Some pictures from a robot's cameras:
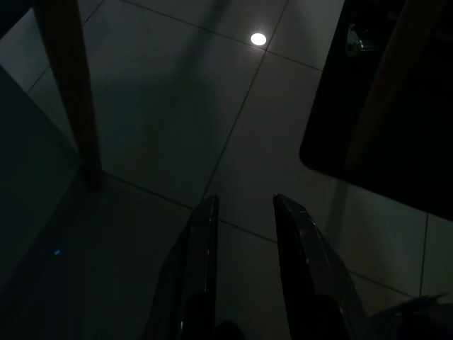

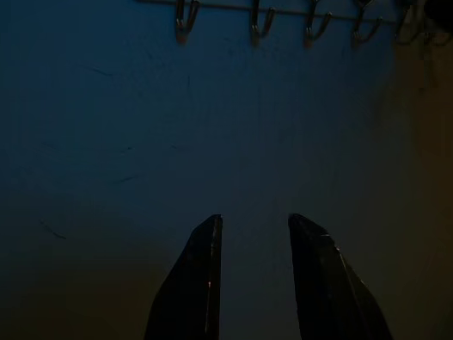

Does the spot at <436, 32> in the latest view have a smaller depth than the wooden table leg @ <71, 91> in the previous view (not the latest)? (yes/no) yes
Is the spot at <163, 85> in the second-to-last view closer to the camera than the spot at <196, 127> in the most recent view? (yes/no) no
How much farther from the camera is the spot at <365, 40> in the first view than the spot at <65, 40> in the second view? 787 millimeters
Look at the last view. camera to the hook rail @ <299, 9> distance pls 225 millimeters
